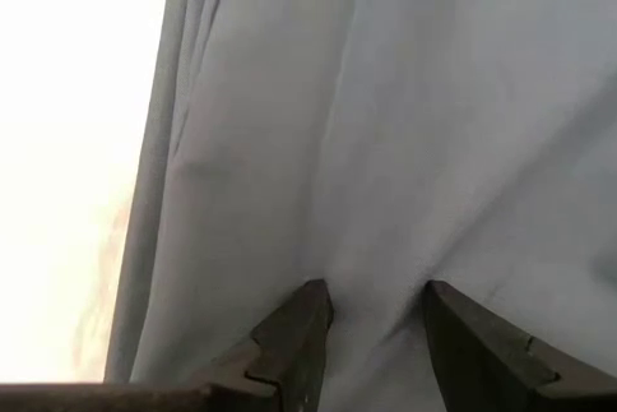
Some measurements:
tool tip to the garment located at column 374, row 287 = 4 mm.
